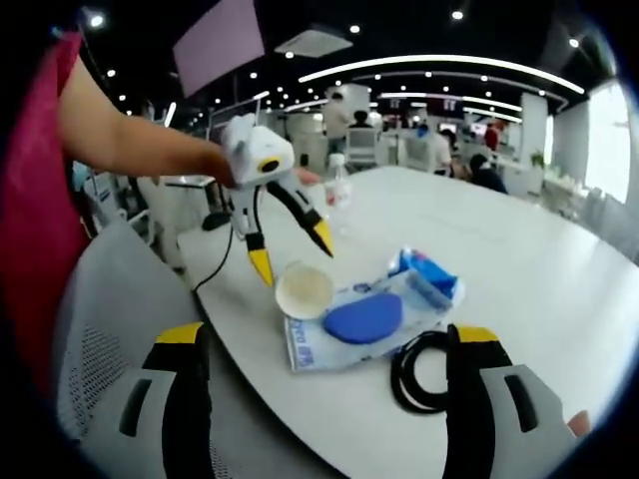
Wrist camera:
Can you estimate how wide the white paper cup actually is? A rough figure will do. Around 0.07 m across.
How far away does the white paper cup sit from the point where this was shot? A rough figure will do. 0.26 m or so.
